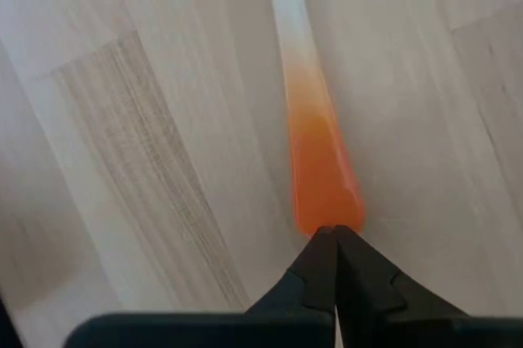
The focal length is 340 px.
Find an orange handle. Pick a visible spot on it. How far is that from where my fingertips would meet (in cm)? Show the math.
Where the fingertips would meet: pixel (334, 245), depth: about 10.9 cm
Orange handle: pixel (328, 204), depth: about 9.9 cm
Ahead = object depth - fingertip depth = 9.9 - 10.9 = -1.0 cm
Right of the fingertips: about -0.3 cm
Down from the fingertips: about -1.4 cm
Total distance = sqrt(ahead^2 + right^2 + down^2) = sqrt((-1.0)^2 + (-0.3)^2 + (-1.4)^2) = 1.7 cm
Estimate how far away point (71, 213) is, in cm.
11.0
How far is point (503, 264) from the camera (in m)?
0.095
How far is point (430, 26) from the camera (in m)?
0.089
